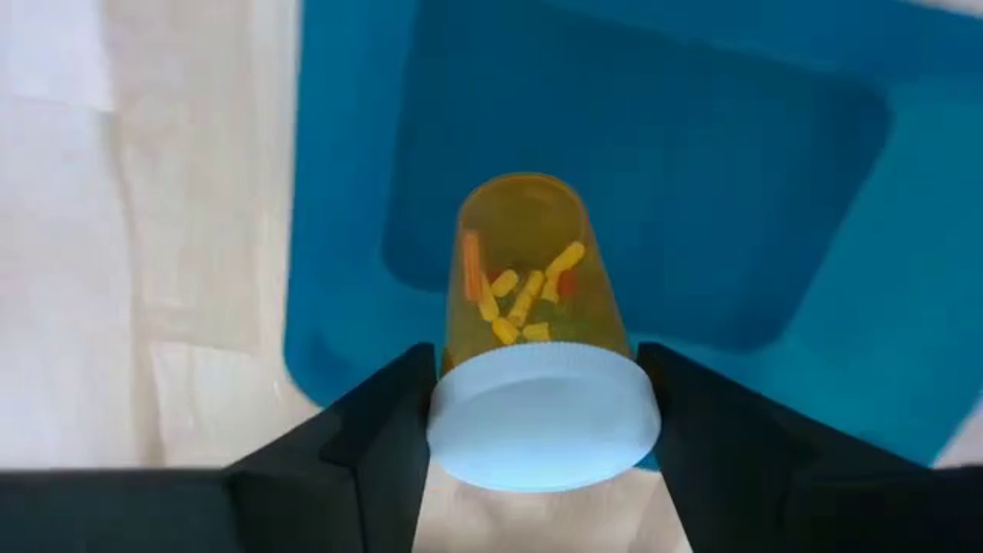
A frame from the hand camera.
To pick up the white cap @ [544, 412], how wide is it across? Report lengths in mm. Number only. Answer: 40
